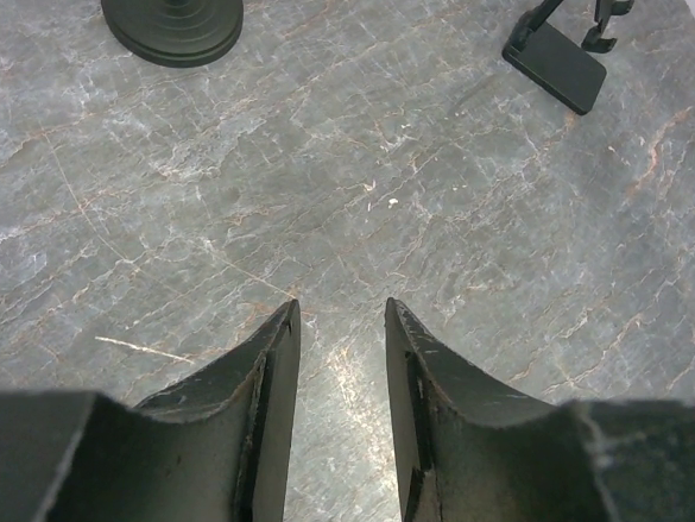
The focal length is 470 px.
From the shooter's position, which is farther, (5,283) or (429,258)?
(429,258)

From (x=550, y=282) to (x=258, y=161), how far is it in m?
0.291

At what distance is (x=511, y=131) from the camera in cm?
46.3

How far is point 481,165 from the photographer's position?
44.5 cm

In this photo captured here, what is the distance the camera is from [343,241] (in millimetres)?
391

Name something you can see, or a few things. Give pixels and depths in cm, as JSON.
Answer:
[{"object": "black folding stand", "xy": [556, 60], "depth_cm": 49.0}]

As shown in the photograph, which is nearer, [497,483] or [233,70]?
[497,483]

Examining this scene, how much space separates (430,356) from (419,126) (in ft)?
1.211

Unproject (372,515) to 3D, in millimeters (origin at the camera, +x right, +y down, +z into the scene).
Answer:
(19, 193, 354)

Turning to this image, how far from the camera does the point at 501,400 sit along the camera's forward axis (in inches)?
2.95

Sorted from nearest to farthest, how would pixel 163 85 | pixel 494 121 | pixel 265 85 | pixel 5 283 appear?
pixel 5 283, pixel 163 85, pixel 265 85, pixel 494 121

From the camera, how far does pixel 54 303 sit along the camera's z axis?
0.323 meters

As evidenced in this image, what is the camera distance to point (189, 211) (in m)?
0.361

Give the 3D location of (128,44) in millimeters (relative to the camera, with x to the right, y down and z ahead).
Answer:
(-175, -173, 366)

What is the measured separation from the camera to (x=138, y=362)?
1.085 feet

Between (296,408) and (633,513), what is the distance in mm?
342

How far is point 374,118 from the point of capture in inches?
16.65

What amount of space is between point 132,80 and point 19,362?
22.6 cm
